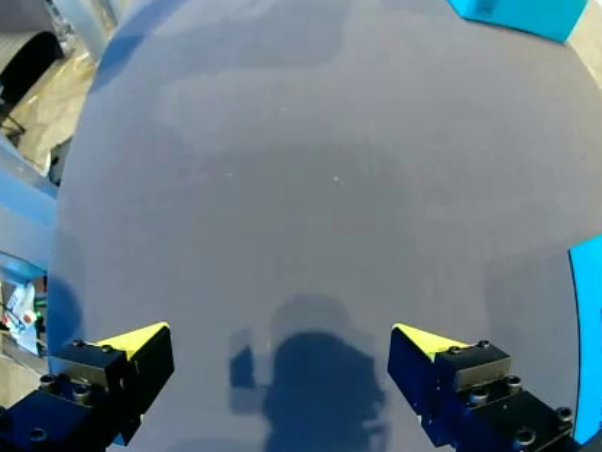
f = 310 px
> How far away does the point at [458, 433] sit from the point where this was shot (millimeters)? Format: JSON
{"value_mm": 55}
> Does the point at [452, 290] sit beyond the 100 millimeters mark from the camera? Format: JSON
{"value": true}
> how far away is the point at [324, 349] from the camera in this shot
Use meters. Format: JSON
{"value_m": 0.256}
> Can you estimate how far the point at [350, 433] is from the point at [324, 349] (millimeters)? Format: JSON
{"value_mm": 88}
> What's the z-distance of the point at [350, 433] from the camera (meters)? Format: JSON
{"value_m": 0.230}
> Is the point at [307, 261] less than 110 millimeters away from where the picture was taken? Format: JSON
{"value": false}
